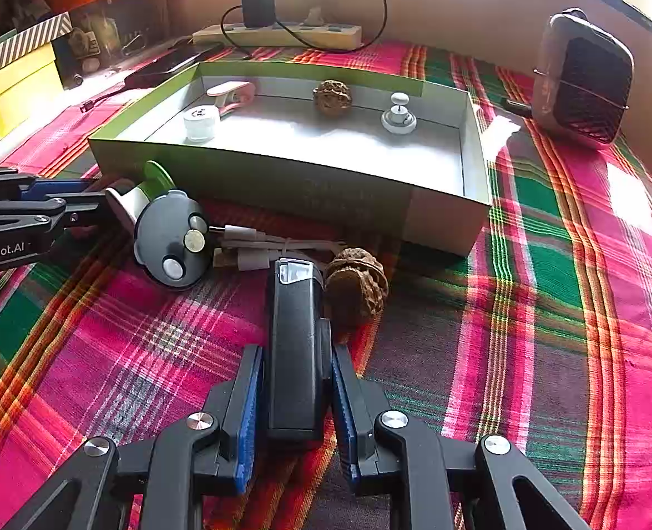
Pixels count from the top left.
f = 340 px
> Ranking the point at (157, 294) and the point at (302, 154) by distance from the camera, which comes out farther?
I'd go with the point at (302, 154).
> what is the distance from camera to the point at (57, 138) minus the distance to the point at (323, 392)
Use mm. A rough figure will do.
I'd say 157 mm.
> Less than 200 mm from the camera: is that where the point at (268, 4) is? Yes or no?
No.
